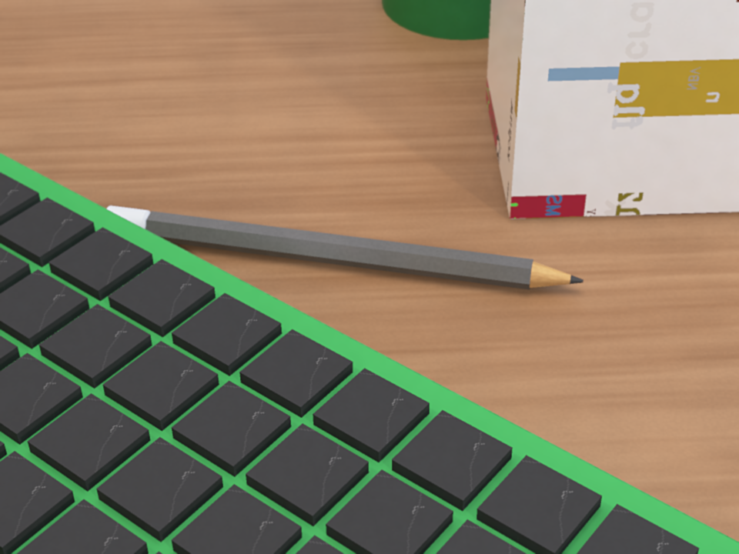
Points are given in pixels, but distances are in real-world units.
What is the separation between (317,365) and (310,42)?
0.16 meters

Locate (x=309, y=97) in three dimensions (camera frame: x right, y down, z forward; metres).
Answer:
(-0.017, -0.051, 0.362)

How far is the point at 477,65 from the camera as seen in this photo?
0.38 metres

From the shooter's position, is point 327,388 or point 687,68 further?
point 687,68

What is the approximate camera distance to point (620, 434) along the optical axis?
0.853 ft

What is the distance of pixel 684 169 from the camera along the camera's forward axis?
12.11 inches

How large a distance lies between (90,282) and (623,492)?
0.12 meters

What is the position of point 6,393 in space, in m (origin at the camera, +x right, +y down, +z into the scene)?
(-0.071, 0.023, 0.247)

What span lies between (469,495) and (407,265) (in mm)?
82

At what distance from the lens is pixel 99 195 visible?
12.86 inches

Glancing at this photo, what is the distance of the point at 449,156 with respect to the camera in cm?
33.8

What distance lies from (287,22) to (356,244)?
0.404 ft

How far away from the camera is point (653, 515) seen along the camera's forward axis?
226 mm

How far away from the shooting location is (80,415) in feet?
0.80

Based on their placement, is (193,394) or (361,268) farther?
(361,268)

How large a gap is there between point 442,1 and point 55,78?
0.12 m

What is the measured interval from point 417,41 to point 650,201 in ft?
0.34

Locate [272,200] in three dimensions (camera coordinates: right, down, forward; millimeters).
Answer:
(-25, -20, 324)

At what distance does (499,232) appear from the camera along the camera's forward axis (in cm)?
31.2

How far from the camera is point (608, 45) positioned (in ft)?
0.94
